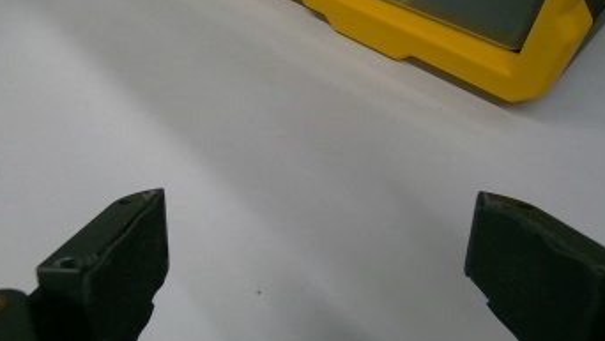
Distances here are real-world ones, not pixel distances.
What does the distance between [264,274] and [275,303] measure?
1.3cm

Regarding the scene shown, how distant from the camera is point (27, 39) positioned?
292 mm

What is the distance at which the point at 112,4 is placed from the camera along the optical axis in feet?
0.99

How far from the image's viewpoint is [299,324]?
15.4 cm

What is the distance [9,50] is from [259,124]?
22.7 cm

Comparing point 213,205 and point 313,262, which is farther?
point 213,205

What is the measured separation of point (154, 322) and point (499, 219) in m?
0.14

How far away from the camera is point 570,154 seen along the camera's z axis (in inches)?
7.32

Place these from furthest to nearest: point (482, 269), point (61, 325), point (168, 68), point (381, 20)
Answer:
point (168, 68) → point (381, 20) → point (482, 269) → point (61, 325)

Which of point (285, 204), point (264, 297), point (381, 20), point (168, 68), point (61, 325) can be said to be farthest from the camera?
point (168, 68)

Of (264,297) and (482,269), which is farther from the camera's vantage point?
(264,297)

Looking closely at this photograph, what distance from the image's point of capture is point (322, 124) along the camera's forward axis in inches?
8.29

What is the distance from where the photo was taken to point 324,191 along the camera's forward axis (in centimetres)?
18.7

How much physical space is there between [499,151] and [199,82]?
0.17 m

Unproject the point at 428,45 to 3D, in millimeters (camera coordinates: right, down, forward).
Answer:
(67, -67, 212)

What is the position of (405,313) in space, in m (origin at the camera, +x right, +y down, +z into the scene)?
(0.041, 0.056, 0.152)

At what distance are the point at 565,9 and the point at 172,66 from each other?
21.0 centimetres

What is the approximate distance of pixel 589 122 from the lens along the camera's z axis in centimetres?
19.7

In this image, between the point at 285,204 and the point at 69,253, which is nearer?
the point at 69,253

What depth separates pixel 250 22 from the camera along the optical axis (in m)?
0.27

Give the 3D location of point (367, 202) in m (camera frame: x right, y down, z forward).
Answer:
(0.030, 0.015, 0.182)

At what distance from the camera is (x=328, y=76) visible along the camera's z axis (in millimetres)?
230

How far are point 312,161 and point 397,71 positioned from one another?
0.08 m
